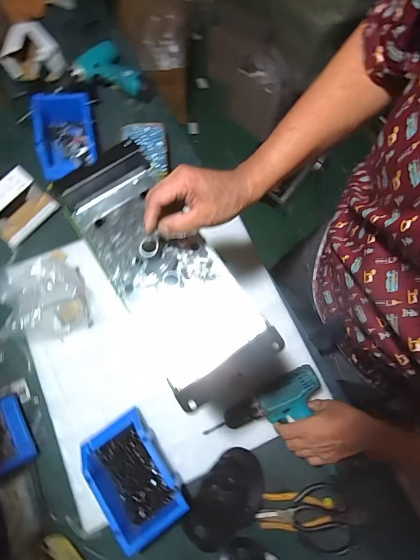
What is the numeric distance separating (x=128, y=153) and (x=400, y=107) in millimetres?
337

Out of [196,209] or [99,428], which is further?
[99,428]

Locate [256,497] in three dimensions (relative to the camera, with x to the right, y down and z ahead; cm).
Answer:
(8.3, 38.8, 59.0)

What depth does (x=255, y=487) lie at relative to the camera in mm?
592

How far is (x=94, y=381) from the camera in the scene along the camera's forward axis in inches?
25.41

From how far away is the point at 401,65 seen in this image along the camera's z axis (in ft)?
1.066

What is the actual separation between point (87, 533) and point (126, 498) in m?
0.092

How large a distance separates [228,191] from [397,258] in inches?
7.72

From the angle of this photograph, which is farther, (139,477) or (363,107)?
(139,477)

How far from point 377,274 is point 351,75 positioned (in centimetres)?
21.6

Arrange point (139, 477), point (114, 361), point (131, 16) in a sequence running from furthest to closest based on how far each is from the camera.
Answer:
point (131, 16)
point (114, 361)
point (139, 477)

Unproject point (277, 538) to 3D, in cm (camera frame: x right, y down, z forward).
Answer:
(12.1, 46.1, 58.7)

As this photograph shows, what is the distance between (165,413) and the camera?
62.8 cm

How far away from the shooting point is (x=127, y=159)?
0.461 metres

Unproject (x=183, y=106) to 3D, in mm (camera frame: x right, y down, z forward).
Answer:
(-128, -827, 1569)

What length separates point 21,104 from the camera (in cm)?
81.2

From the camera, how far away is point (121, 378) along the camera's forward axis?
649 mm

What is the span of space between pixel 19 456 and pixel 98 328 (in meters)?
0.253

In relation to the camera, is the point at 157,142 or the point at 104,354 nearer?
the point at 104,354

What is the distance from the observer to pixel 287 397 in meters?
0.588

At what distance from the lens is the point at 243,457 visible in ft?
1.978

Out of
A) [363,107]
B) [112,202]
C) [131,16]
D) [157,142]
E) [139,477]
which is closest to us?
[363,107]

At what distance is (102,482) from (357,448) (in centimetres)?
41.4
